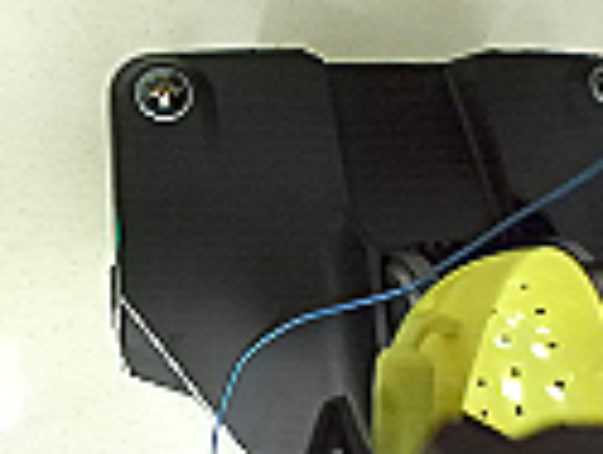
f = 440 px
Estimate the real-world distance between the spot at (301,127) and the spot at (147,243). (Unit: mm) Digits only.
191
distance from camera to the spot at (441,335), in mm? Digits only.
161
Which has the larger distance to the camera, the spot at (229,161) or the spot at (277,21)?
spot at (277,21)
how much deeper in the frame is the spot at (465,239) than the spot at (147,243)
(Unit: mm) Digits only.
86
